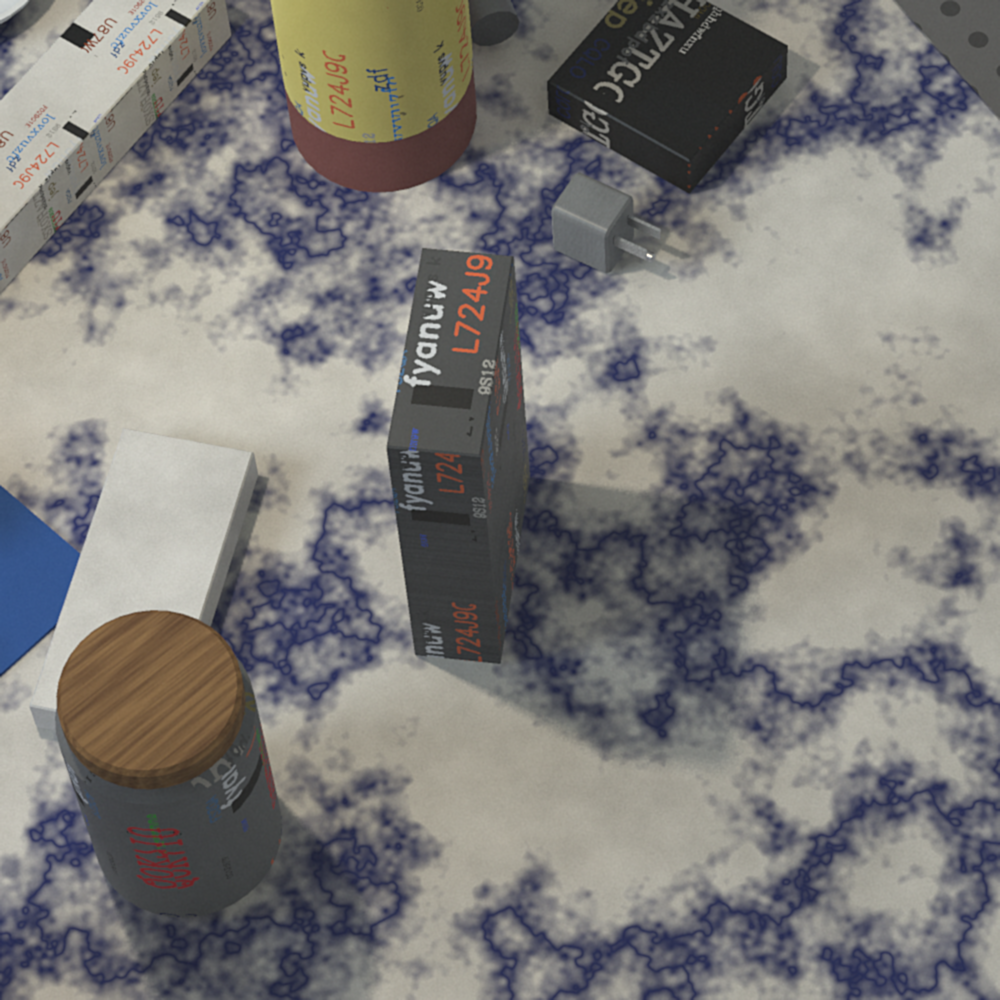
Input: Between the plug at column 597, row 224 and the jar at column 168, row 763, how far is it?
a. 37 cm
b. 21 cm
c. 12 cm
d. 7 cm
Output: a
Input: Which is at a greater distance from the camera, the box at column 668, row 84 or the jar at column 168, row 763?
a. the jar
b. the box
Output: b
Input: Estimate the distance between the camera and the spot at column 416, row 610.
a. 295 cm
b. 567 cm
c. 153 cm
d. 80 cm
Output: c
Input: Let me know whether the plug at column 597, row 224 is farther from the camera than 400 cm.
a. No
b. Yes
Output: a
